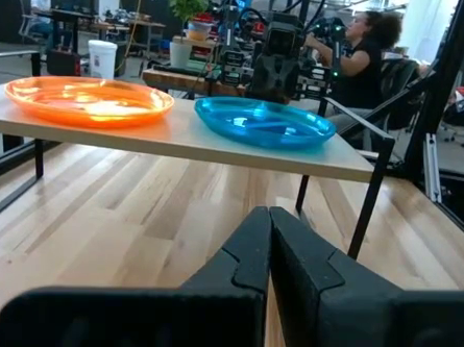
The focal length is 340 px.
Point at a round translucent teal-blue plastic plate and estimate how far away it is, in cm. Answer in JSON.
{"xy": [286, 120], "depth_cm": 39.4}
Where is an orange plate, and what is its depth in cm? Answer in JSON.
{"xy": [107, 96], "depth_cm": 40.6}
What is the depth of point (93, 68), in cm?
519.2
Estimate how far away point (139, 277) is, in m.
0.353
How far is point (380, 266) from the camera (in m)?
0.448
